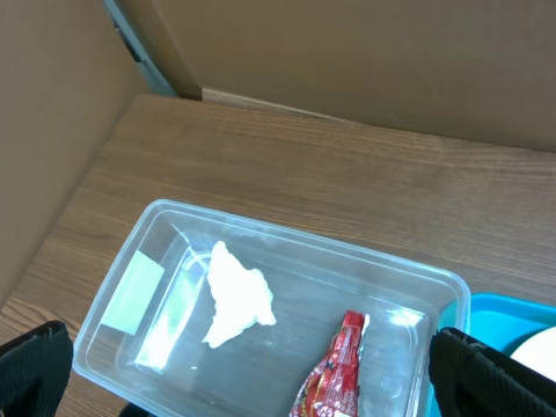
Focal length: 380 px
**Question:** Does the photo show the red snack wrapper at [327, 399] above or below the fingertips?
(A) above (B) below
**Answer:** (B) below

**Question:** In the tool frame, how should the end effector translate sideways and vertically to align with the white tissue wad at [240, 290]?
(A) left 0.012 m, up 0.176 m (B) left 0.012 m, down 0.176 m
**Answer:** (B) left 0.012 m, down 0.176 m

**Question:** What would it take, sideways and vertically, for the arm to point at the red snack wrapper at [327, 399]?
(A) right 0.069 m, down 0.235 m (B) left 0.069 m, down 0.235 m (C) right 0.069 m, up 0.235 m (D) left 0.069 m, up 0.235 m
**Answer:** (A) right 0.069 m, down 0.235 m

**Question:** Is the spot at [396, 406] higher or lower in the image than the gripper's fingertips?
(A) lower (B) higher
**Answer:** (A) lower

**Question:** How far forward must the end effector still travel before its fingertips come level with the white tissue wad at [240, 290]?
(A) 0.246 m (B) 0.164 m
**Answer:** (A) 0.246 m

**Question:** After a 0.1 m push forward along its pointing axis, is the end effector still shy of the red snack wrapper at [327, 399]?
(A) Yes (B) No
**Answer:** (A) Yes

